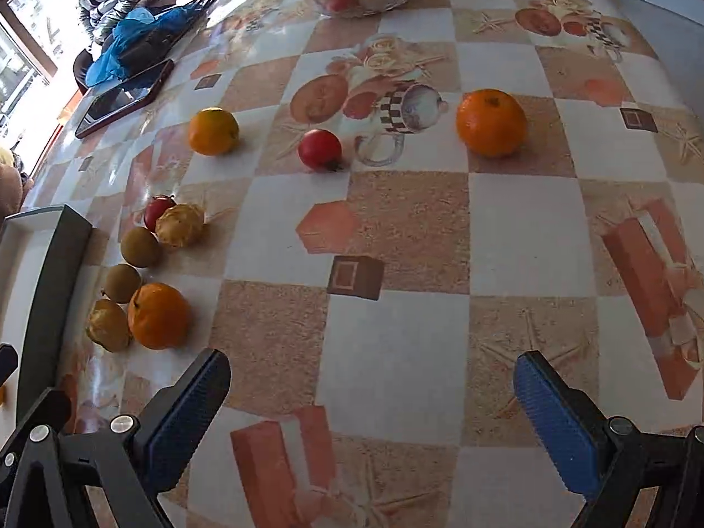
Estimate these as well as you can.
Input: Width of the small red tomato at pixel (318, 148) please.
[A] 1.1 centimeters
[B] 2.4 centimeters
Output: [B] 2.4 centimeters
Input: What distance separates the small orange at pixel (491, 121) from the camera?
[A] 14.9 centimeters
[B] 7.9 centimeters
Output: [A] 14.9 centimeters
